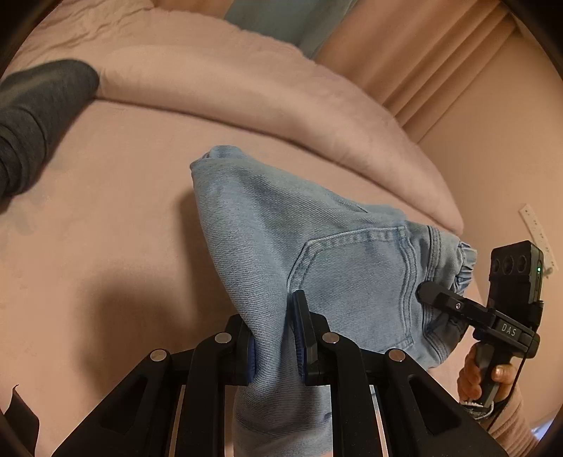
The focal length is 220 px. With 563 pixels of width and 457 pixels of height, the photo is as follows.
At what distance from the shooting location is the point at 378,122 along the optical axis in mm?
567

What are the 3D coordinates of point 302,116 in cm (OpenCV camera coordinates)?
(3.5, -19.3, 30.3)

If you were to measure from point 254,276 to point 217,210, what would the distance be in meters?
0.043

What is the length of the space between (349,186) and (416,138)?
4.278 ft

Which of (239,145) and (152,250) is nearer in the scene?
(152,250)

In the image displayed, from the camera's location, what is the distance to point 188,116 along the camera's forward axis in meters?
0.262

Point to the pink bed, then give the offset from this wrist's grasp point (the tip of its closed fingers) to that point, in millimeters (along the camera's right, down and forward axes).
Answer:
(106, 246), offset (-136, -29, 0)

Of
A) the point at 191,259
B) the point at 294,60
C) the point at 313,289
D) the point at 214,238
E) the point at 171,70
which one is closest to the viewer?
the point at 214,238

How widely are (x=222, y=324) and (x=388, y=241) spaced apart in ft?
0.457

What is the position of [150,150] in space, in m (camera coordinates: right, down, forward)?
(-0.145, -0.100, 0.200)

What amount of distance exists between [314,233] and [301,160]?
0.758 feet

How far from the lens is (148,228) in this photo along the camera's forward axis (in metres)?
0.159

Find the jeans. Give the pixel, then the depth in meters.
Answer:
[317,253], 0.137 meters

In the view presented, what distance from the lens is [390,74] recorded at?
2.658ft

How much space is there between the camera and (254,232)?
4.72 inches

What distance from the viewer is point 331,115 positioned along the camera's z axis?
0.329m

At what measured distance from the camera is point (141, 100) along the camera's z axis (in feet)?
0.705

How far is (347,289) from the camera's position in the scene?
5.46 inches

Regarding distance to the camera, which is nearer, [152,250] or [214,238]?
[214,238]
